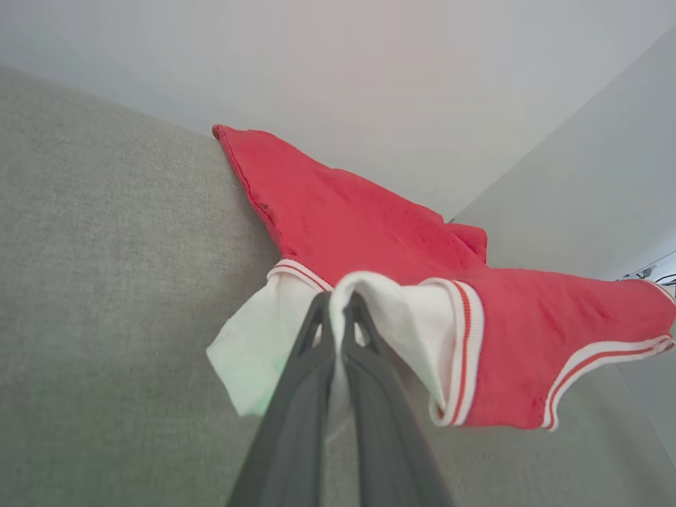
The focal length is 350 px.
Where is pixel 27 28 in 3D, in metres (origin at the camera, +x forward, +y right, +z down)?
(0.371, -0.341, -0.248)

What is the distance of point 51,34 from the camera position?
38.0 cm

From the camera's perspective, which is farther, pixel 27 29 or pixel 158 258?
pixel 27 29

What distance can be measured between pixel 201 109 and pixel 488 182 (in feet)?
1.730

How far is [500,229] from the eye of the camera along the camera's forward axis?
2.621 ft

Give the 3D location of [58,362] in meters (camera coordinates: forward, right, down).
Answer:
(0.151, -0.126, 0.049)

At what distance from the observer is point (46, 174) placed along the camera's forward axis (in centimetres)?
21.0

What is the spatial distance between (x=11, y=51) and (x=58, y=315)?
415 mm

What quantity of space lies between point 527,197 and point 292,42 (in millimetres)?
572

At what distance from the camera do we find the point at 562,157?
2.174ft

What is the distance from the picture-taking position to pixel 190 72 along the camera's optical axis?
1.443 feet

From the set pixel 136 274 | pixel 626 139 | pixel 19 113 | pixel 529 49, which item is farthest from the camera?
pixel 626 139

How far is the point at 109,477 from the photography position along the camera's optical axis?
0.447ft

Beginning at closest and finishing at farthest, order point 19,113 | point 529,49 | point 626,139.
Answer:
point 19,113
point 529,49
point 626,139

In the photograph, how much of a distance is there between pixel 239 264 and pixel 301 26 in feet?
1.101

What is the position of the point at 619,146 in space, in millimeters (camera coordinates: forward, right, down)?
(655, 549, -211)

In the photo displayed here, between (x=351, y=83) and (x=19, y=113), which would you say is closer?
(x=19, y=113)

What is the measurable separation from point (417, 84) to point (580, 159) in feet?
1.334

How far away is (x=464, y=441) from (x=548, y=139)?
0.583 metres

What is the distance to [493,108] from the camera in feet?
1.831

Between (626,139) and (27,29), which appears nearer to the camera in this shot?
(27,29)

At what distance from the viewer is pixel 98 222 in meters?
0.206

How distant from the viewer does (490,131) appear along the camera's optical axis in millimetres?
591
